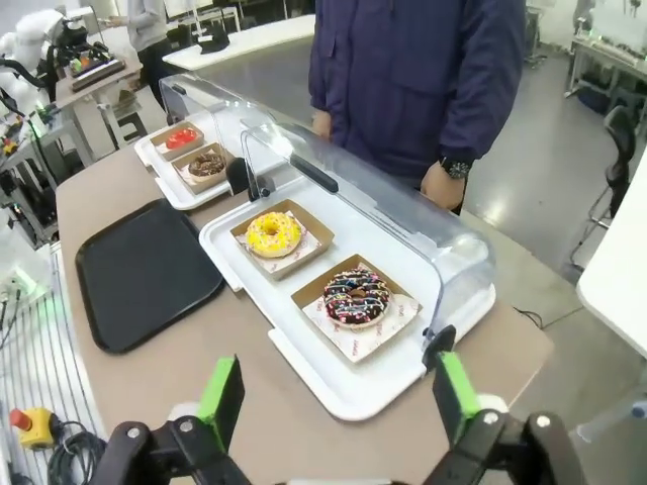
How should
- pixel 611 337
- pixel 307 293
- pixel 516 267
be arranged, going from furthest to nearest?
pixel 516 267 > pixel 611 337 > pixel 307 293

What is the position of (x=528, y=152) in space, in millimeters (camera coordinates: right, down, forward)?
(1392, -668, 2163)

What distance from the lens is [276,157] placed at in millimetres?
618

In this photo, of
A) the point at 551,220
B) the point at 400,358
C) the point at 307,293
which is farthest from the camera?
the point at 551,220

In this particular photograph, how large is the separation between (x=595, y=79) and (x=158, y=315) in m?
4.306

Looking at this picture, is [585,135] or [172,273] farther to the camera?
[585,135]

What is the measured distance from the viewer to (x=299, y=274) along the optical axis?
587 millimetres

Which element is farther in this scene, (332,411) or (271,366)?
(271,366)

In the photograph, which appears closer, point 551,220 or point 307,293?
point 307,293

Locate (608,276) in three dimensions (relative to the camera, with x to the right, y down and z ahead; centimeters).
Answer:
(48.5, 4.5, 48.8)

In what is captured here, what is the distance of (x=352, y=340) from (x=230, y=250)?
0.278 metres

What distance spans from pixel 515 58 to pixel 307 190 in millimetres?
482

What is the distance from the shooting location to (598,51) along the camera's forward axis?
2.434m

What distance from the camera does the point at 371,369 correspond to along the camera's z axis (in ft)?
1.510

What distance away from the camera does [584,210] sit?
5.666 ft

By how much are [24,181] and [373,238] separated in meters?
2.458

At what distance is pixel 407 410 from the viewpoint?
419 mm

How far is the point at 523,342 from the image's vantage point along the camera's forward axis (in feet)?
1.525

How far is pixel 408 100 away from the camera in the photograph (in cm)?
65.7

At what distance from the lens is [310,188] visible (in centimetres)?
74.1

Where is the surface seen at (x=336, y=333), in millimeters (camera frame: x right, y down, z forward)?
(17, 116, 497)

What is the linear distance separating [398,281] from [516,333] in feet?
0.655

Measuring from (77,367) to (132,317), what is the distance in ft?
0.928
